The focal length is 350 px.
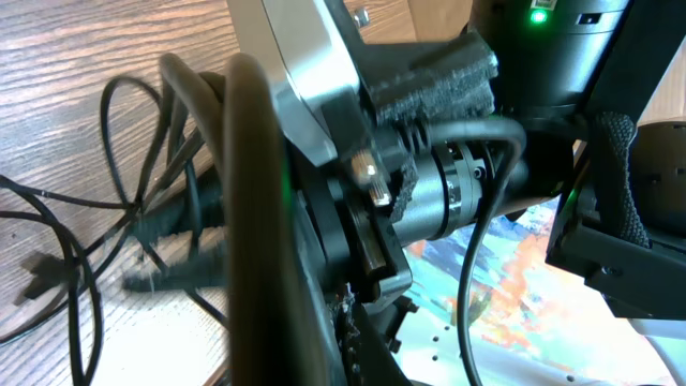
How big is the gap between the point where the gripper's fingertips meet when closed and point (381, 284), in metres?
0.025

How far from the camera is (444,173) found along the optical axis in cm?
14.4

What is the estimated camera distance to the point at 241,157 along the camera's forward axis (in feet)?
0.176

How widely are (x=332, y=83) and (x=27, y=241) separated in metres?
0.315

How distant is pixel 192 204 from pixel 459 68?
0.350ft

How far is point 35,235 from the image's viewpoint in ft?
0.886

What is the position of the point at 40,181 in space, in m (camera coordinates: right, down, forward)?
(-0.239, -0.009, 0.271)

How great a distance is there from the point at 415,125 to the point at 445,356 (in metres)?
0.311

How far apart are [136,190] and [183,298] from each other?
0.121 metres

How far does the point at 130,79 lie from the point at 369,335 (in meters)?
0.348

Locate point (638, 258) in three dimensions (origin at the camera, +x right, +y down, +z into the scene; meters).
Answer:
(0.111, 0.025, 0.130)

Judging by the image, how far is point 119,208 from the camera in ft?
1.033

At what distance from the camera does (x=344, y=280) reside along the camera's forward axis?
0.416 ft

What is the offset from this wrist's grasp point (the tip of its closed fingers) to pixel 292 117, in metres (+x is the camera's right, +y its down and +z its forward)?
(-0.011, -0.051, -0.016)

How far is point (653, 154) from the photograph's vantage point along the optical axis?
0.480ft

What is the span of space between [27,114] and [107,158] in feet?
0.201

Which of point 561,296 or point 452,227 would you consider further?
point 561,296

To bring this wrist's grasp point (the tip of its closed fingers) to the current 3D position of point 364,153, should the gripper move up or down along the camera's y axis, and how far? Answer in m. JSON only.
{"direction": "up", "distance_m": 0.043}

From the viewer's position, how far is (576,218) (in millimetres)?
139

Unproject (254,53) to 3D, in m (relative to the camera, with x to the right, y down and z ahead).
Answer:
(-0.021, -0.033, 0.081)

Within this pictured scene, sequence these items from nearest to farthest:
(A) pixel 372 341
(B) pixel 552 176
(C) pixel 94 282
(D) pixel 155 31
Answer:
(A) pixel 372 341 < (B) pixel 552 176 < (C) pixel 94 282 < (D) pixel 155 31

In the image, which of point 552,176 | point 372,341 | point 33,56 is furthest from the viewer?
point 33,56

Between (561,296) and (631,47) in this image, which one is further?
(561,296)

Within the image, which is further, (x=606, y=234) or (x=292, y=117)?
(x=606, y=234)

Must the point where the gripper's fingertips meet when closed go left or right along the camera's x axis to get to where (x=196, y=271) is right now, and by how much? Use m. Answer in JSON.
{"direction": "left", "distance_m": 0.055}

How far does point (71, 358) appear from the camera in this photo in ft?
0.946

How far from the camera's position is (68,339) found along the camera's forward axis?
286mm
